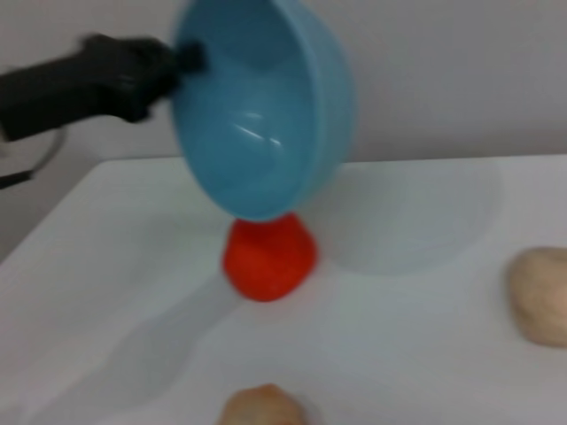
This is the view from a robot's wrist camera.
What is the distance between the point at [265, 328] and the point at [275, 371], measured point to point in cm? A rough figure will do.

4 centimeters.

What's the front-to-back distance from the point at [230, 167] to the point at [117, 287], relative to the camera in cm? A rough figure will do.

18 centimeters.

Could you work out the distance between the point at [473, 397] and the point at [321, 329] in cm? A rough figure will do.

13 centimeters.

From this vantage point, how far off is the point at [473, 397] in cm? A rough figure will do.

32 centimeters.

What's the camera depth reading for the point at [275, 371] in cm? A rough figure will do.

40 centimeters.

